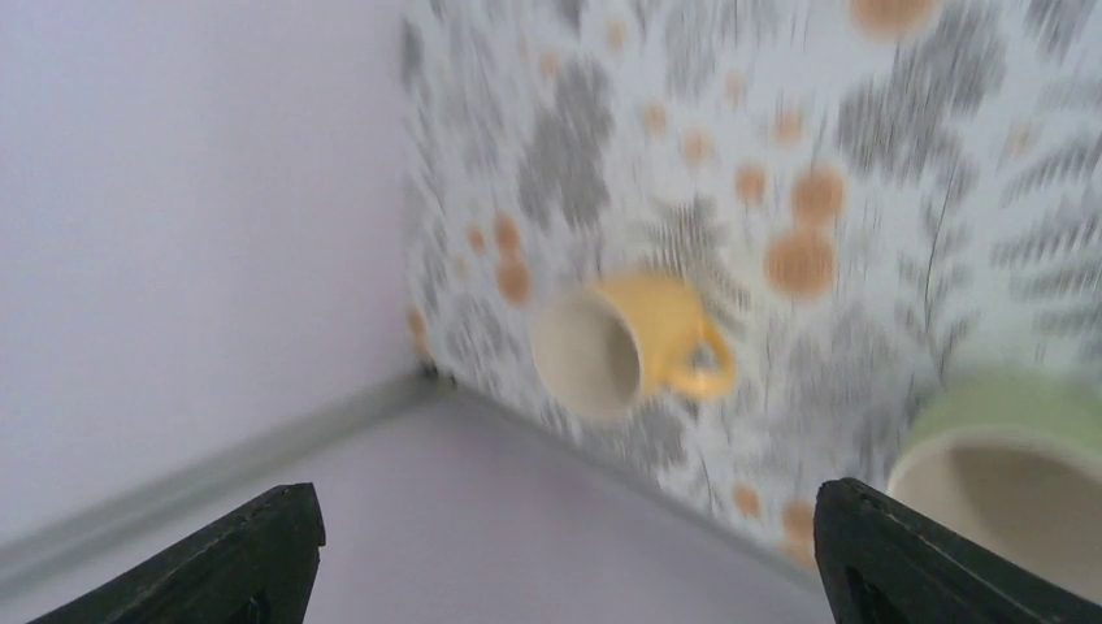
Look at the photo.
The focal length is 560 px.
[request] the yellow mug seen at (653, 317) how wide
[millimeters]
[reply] 71 millimeters
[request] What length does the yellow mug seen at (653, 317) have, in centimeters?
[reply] 11.9 centimeters
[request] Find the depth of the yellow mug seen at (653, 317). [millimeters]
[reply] 313 millimeters
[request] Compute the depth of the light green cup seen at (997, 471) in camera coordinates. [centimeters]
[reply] 28.5 centimeters
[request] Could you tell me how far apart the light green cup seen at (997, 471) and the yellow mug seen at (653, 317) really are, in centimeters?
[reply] 19.1 centimeters
